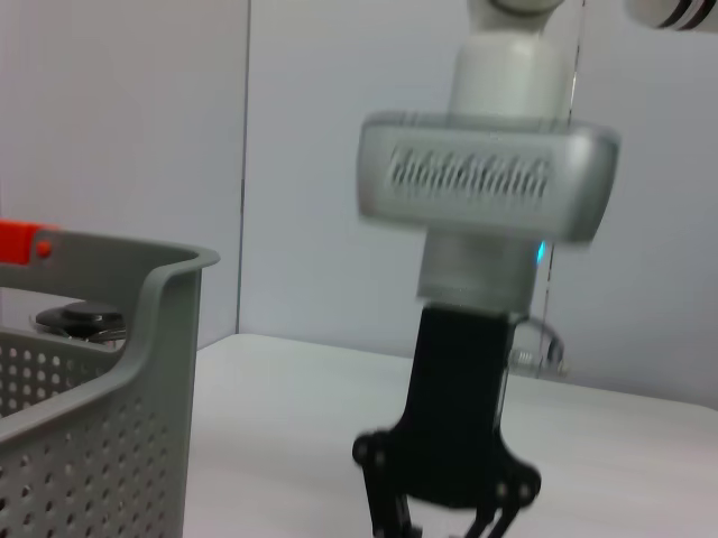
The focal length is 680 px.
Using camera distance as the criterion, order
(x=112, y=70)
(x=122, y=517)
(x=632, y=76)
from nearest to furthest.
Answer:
(x=122, y=517) → (x=112, y=70) → (x=632, y=76)

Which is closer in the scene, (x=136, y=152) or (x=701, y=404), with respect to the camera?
(x=136, y=152)

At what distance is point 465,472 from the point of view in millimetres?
319

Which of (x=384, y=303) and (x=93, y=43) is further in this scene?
(x=384, y=303)

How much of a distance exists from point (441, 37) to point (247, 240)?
0.339 m

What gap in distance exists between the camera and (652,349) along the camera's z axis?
775mm

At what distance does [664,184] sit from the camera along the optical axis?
2.443 ft

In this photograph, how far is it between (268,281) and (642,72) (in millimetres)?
494

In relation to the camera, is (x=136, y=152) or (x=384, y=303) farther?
(x=384, y=303)

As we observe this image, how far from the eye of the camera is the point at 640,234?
2.496 ft

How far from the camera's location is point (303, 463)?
0.532 m

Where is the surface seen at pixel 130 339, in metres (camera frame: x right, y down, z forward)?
(-0.085, 0.026, 0.264)

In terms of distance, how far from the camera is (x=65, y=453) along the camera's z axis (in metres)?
0.236

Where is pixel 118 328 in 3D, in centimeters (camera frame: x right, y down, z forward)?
(-16.3, 4.0, 48.2)

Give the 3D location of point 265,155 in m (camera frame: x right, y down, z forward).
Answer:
(-0.107, -0.146, 0.848)

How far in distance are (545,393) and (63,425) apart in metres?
0.598

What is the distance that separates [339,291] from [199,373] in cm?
21.5

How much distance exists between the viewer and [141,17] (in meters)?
0.634

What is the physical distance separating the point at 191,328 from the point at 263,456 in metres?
0.258

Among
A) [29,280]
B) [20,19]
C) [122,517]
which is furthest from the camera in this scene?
[20,19]

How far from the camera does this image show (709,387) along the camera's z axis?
0.763 m

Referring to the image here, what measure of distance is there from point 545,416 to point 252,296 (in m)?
0.398

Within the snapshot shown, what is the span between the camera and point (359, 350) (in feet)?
2.823
